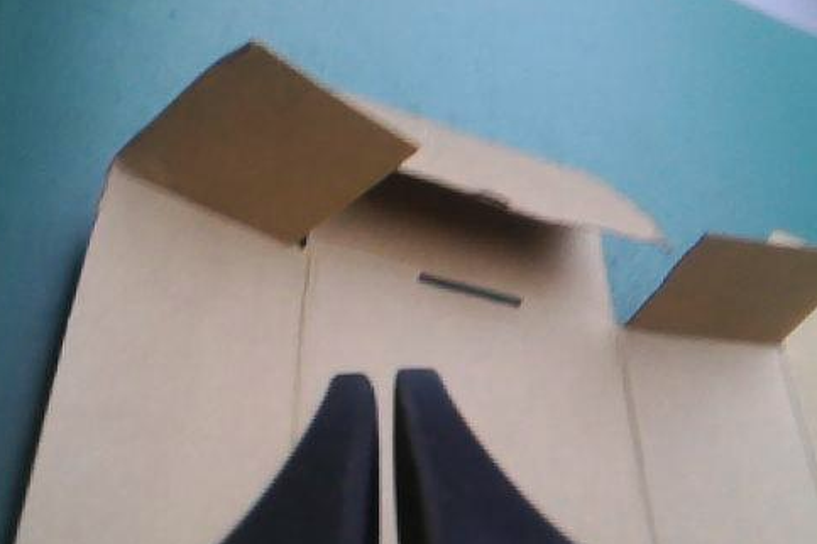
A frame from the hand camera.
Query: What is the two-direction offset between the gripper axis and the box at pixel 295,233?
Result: Left by 3.6 cm, down by 7.0 cm.
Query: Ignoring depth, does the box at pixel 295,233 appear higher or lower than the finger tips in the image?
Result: Higher.
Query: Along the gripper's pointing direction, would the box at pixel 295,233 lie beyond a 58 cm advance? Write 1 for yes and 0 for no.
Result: 0
